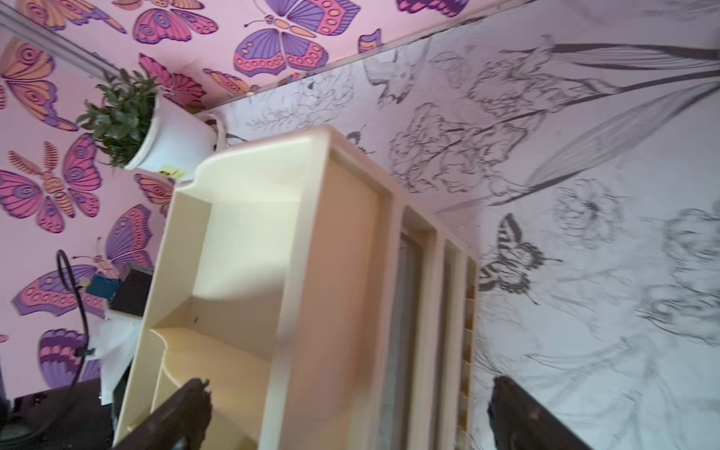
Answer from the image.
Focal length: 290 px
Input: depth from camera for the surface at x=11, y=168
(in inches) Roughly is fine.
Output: The depth is 21 in.
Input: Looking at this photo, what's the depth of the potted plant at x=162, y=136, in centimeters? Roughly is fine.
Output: I'd say 53 cm.
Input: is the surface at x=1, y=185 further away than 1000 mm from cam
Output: No.
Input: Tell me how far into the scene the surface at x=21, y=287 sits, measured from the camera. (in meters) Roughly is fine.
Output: It's roughly 0.55 m from the lens.
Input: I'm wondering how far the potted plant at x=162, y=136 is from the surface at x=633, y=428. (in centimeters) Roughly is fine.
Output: Roughly 73 cm.
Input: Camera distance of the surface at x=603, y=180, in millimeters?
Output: About 292 mm from the camera.
